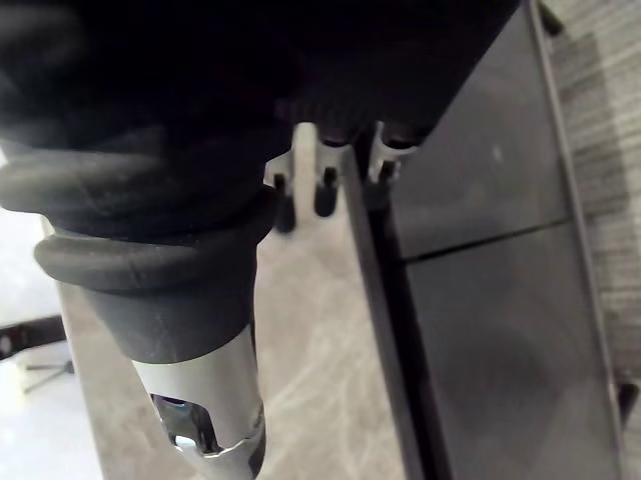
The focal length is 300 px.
what depth is pixel (439, 64) at
0.062 m

So how far is pixel (604, 312) from pixel (484, 44)?
0.647 m

Has pixel (604, 312) got more than 0.3 m of space between it and the camera? Answer yes or no.
Yes

Which is the closer of the two, pixel (484, 44) or pixel (441, 342)?
Pixel (484, 44)

How far is pixel (174, 390) from me, looking through this camera?
0.067 m

What's the camera depth reading for pixel (155, 122)?
0.042 m

what is distance of pixel (415, 311) to the camera
0.228 m

